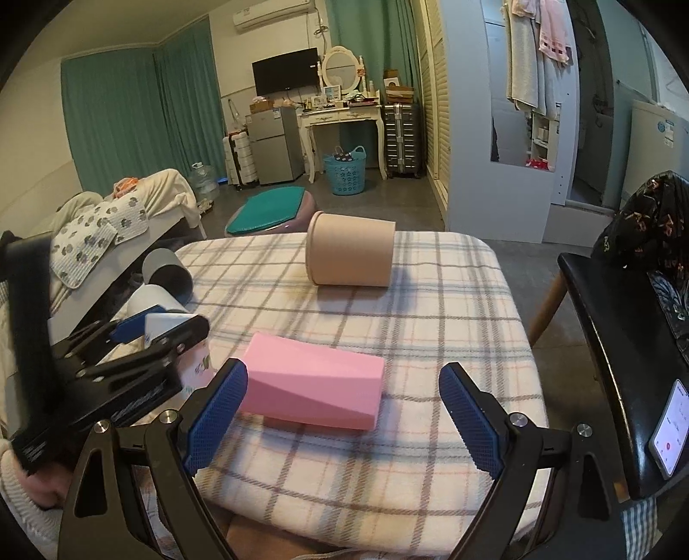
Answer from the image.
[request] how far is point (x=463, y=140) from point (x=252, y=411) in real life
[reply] 4.3 feet
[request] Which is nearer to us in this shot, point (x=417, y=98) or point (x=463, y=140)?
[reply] Point (x=463, y=140)
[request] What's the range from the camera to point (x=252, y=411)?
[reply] 0.6 feet
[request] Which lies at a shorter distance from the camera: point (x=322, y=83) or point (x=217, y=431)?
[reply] Point (x=217, y=431)
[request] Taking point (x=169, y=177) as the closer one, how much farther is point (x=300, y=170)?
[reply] 4.4 feet
